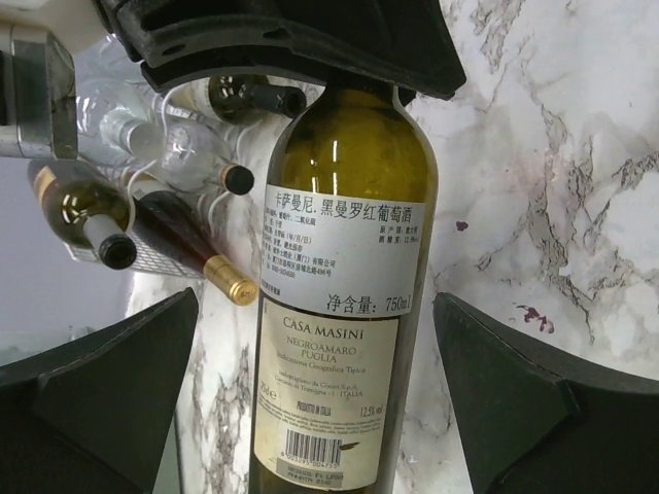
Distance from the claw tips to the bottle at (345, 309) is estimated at 13 mm.
